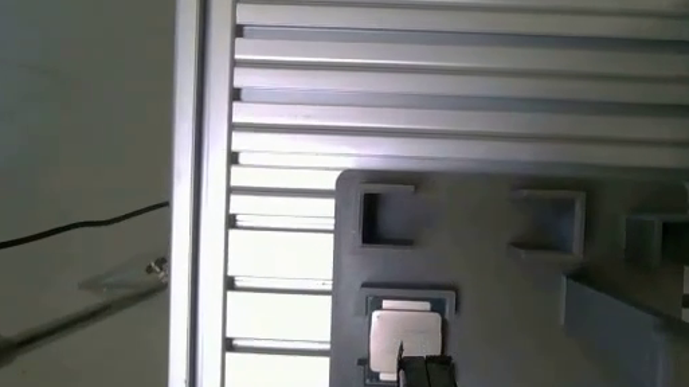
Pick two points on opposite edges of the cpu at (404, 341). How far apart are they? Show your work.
Physical size ≈ 4.4 cm
Endpoints: (368, 341), (442, 341)
Size in pixels = 442 − 368 = 74 px
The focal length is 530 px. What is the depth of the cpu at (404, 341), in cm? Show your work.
Depth = focal length × physical size / size in pixels = 530 × 4.4 / 74 = 31.5 cm
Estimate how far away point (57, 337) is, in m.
0.54
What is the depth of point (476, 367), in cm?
33.1
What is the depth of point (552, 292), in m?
0.33
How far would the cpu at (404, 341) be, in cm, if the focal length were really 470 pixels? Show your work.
Depth = focal length × physical size / size in pixels = 470 × 4.4 / 74 = 27.9 cm
